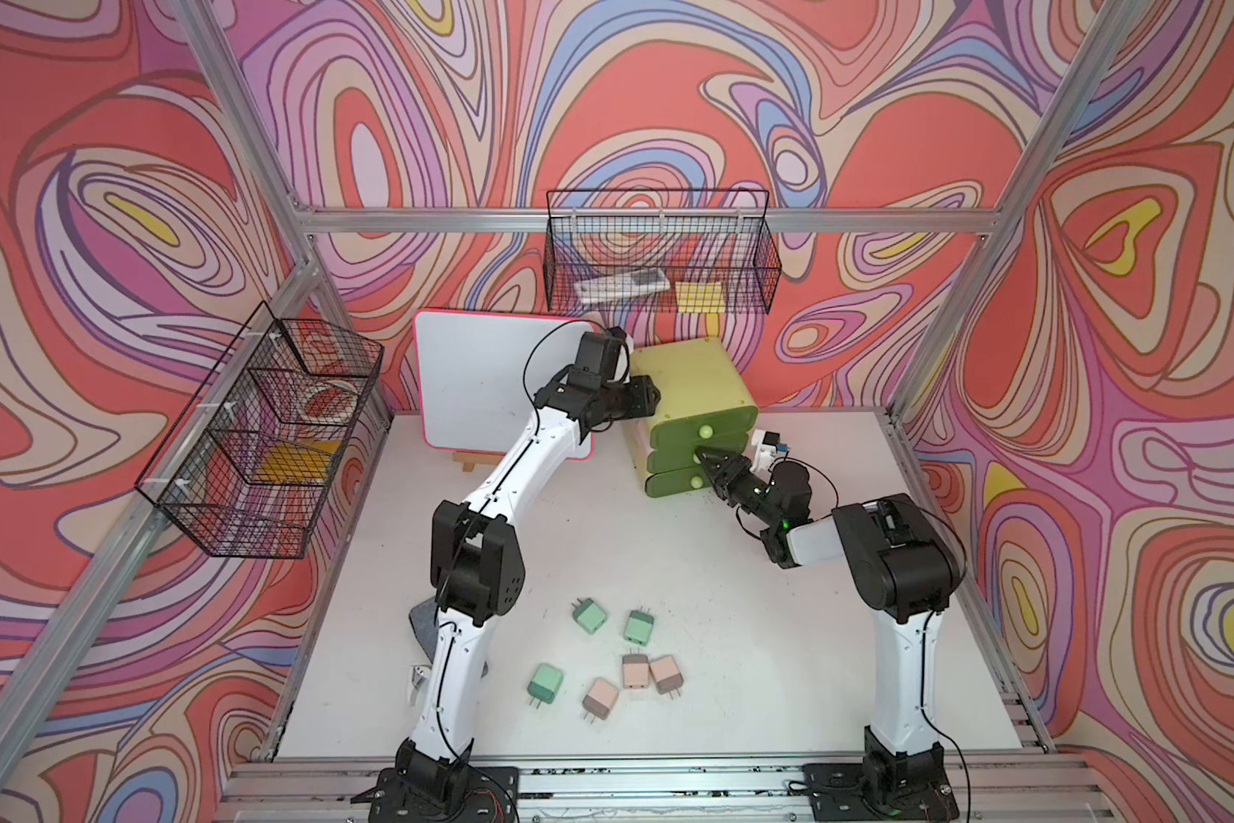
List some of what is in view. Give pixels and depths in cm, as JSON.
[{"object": "yellow sponge in back basket", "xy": [711, 295], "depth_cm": 92.7}, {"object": "yellow item in left basket", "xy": [282, 462], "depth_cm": 72.7}, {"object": "grey remote in back basket", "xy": [622, 285], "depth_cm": 90.5}]
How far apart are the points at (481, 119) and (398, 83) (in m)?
0.121
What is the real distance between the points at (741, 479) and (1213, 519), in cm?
55.6
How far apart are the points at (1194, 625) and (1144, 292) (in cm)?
40.3
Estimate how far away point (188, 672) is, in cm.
70.5
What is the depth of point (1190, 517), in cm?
61.2
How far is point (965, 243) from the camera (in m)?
0.961
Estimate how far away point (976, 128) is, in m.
0.815
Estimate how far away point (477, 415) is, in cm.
105.2
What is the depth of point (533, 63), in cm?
76.2
